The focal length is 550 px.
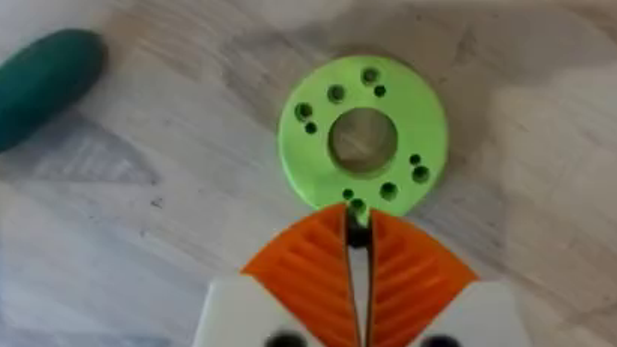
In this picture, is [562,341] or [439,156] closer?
[439,156]

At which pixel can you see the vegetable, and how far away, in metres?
(32,89), 0.280 metres

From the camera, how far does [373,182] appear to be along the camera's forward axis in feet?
0.961

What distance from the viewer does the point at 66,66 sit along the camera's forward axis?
284mm

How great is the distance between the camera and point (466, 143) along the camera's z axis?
0.997 ft

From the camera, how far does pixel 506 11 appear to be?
0.938 feet

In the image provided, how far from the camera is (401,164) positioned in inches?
11.39

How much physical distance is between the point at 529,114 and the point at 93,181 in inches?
9.79

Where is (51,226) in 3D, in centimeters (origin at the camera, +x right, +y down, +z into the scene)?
(-15.0, 3.1, 33.4)

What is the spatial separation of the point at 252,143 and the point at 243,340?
0.580ft

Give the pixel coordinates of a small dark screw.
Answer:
(356, 218)

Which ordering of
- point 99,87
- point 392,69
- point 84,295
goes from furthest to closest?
point 84,295 > point 99,87 > point 392,69

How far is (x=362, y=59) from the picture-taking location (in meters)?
0.278

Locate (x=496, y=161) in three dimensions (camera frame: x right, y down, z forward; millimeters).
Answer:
(107, -7, 306)

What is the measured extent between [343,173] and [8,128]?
0.169 metres

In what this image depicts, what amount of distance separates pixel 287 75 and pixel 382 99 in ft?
0.181

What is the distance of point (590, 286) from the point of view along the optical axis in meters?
0.320

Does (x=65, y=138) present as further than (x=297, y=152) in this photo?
Yes

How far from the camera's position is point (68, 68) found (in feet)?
0.933
